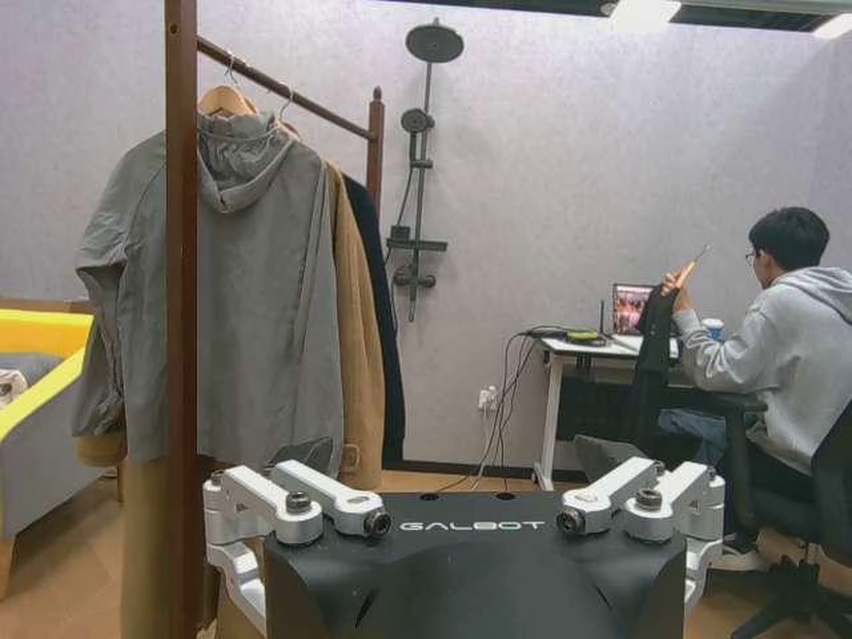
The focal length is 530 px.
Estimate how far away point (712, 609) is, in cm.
163.2
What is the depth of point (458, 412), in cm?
255.4
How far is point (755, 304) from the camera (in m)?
1.498
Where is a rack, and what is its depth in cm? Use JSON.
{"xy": [184, 45], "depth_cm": 88.3}
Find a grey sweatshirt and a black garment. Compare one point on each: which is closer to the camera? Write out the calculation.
Grey sweatshirt: at (788, 356), depth ≈ 142.9 cm
Black garment: at (362, 203), depth ≈ 113.5 cm
Comparison: 113.5 < 142.9
Closer: black garment
